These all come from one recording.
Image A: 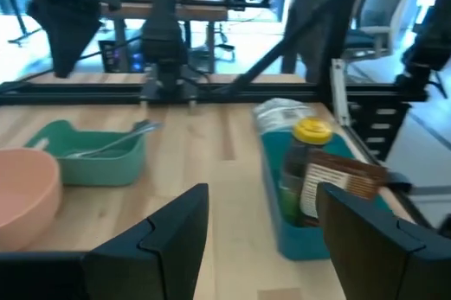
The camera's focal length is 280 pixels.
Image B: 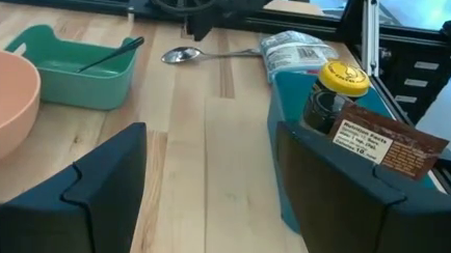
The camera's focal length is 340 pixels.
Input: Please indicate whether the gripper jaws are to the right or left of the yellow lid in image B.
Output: left
